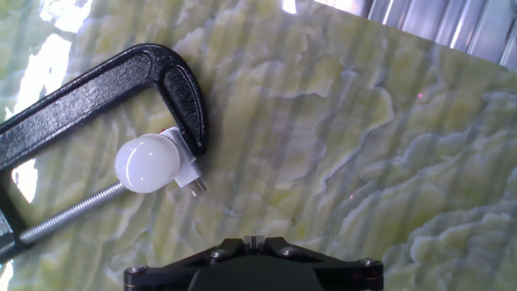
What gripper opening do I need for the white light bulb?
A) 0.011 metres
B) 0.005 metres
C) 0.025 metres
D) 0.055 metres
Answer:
D)
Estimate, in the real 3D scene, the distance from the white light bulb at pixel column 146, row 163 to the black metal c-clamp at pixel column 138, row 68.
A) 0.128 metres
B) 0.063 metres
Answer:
A)
